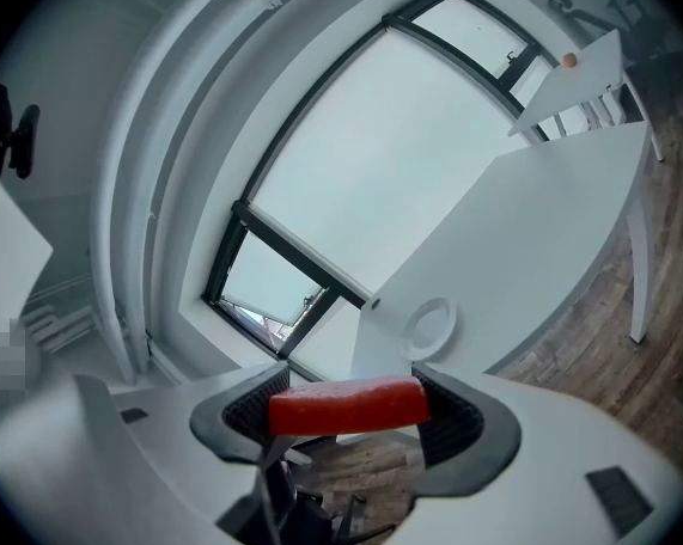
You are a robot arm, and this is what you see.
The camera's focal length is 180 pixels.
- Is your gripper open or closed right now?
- Closed around an object
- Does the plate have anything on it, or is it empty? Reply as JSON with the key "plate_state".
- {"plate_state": "empty"}
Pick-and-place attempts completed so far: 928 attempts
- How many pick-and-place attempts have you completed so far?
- I have completed 928 attempts so far.
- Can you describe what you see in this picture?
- A gripper holds a red block-shaped item in a room with white tables, a white plate, large windows and a wood-look floor.
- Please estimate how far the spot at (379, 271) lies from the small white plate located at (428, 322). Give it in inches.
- around 32.5 inches
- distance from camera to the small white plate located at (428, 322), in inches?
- around 14.2 inches
